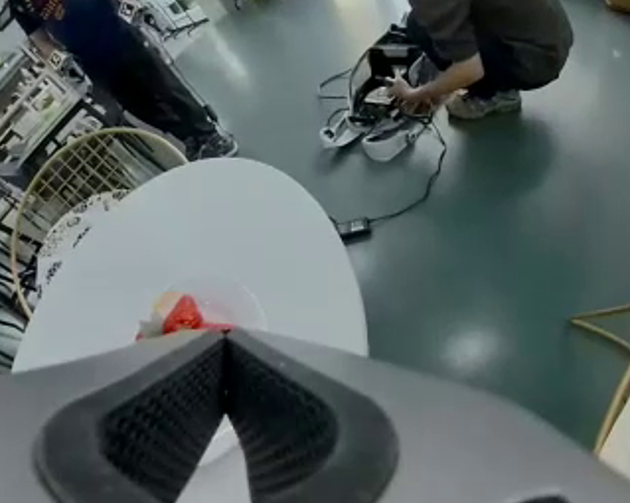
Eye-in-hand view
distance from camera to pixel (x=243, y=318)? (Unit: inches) 8.8 in
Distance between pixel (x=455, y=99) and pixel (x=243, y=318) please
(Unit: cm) 122.7 cm
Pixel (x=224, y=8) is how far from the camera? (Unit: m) 3.463 m
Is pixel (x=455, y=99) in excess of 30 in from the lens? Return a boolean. True
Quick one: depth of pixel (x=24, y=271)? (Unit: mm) 1808 mm
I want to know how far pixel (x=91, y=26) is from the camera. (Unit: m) 0.841 m
